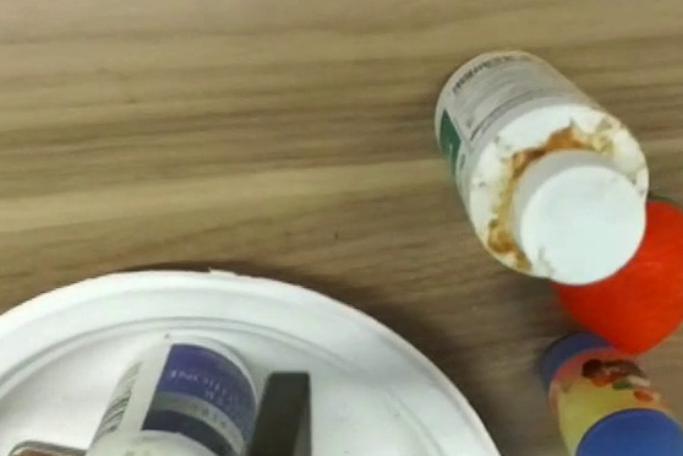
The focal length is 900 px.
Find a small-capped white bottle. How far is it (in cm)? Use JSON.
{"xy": [546, 162], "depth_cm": 19.2}
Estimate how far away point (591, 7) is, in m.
0.263
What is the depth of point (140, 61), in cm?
26.3
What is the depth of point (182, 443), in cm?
24.3
